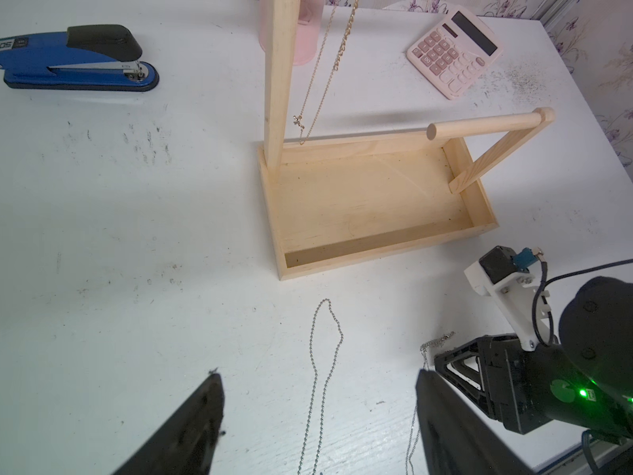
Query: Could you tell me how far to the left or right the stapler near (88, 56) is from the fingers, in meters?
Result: Left: 0.27 m.
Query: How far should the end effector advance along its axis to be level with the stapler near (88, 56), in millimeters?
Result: Roughly 289 mm.
